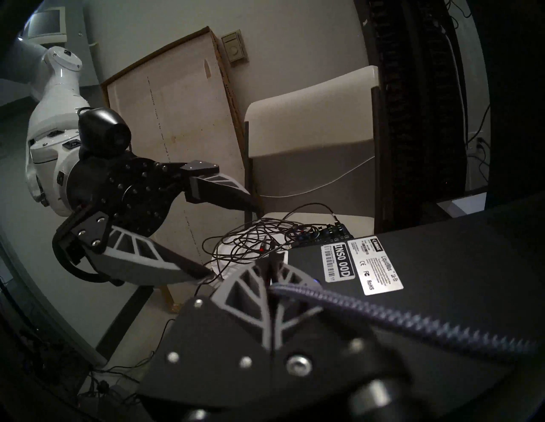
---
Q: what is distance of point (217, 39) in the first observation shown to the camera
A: 31.2 inches
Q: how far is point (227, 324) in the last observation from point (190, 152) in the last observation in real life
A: 36.1 inches
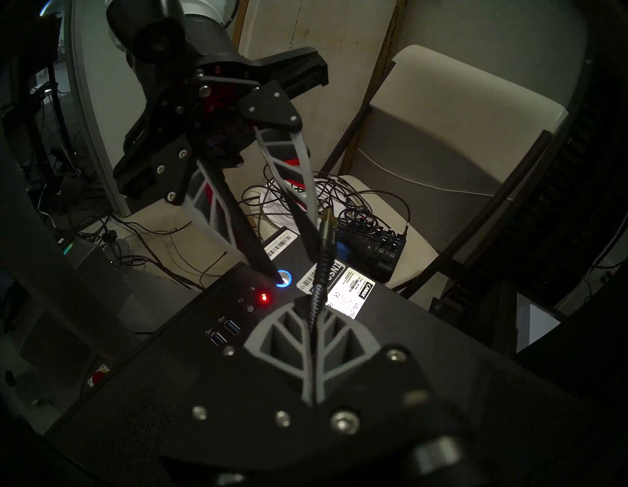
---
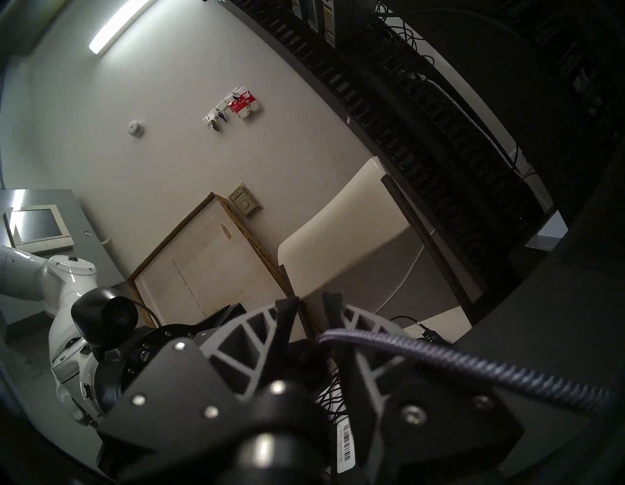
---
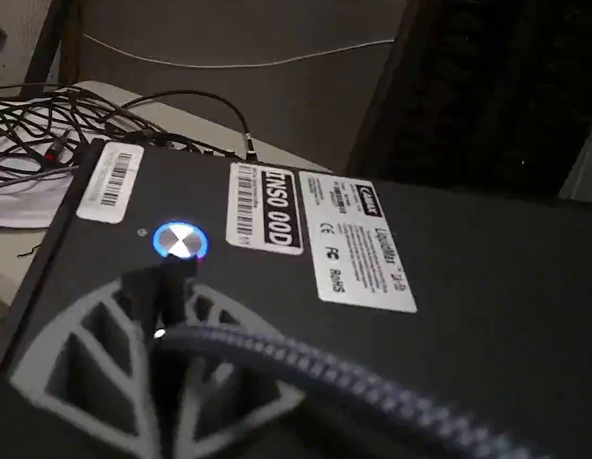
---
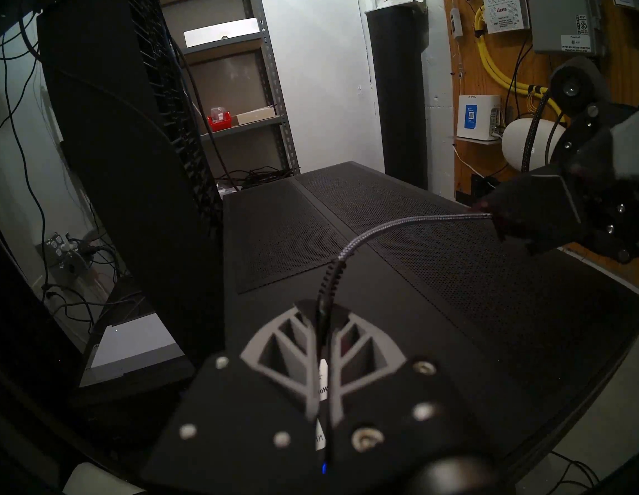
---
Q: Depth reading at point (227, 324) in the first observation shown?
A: 2.6 inches
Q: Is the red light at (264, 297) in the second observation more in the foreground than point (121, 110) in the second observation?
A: yes
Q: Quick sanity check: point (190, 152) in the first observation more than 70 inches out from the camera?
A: no
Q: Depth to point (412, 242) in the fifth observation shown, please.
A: 12.1 inches
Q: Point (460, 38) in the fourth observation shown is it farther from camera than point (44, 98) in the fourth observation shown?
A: yes
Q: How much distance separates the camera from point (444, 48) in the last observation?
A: 47.6 inches
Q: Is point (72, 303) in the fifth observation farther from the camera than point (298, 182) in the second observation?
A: yes
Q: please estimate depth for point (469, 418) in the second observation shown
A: 5.9 inches
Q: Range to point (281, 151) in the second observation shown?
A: 5.0 inches
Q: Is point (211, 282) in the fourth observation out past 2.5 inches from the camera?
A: yes
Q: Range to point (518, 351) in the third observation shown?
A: 4.8 inches
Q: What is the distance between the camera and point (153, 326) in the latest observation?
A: 29.9 inches
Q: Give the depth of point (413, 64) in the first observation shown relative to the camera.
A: 25.5 inches
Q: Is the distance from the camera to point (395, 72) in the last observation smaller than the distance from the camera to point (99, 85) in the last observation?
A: no
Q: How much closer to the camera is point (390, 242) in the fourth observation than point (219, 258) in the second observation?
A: 33.9 inches
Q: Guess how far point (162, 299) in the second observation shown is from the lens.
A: 32.2 inches
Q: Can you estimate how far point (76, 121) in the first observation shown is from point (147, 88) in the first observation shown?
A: 30.0 inches
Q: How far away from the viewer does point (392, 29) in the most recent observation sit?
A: 49.6 inches
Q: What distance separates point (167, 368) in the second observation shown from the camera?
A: 6.0 inches
